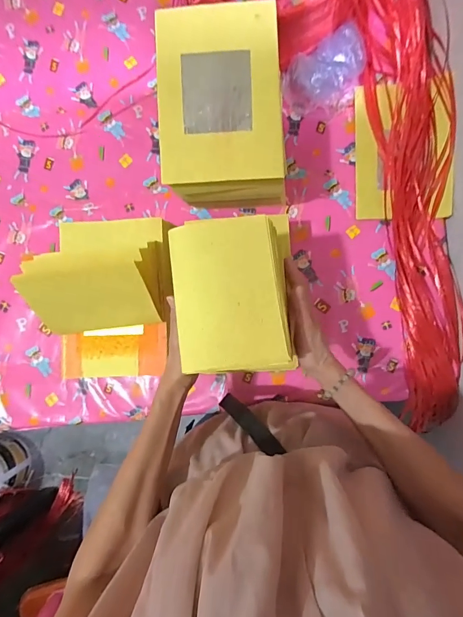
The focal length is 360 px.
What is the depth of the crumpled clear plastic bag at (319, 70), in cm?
60.4
